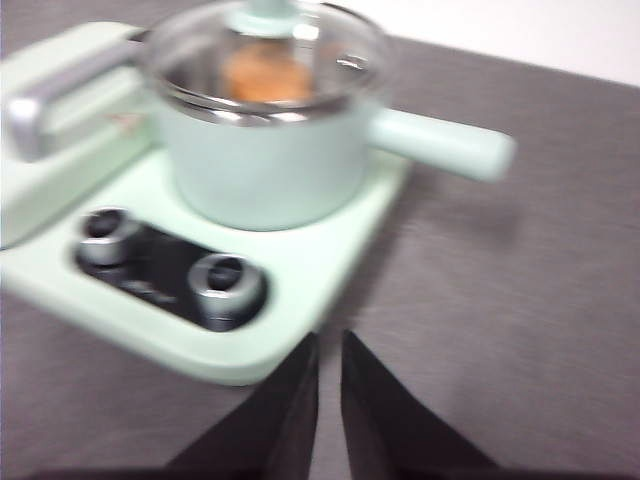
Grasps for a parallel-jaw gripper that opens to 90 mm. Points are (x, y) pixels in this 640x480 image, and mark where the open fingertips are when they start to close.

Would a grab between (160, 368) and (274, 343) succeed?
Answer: No

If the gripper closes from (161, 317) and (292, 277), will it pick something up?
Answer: Yes

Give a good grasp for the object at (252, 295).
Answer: [[177, 302], [278, 283]]

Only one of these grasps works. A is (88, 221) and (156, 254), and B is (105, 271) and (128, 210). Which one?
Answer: A

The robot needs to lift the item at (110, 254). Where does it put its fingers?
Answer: [[69, 230], [161, 255]]

